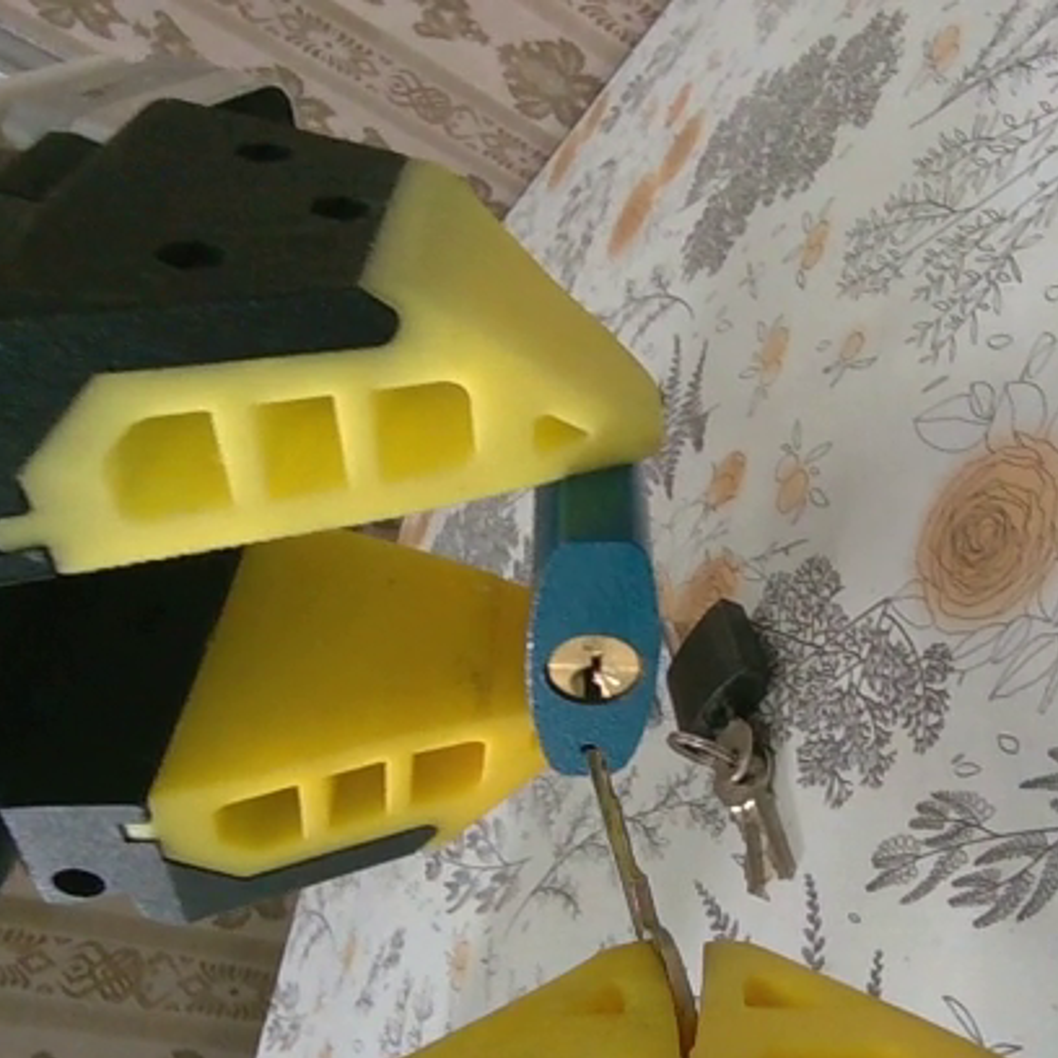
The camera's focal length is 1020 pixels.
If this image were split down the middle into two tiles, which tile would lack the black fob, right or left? left
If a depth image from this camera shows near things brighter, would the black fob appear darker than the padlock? yes
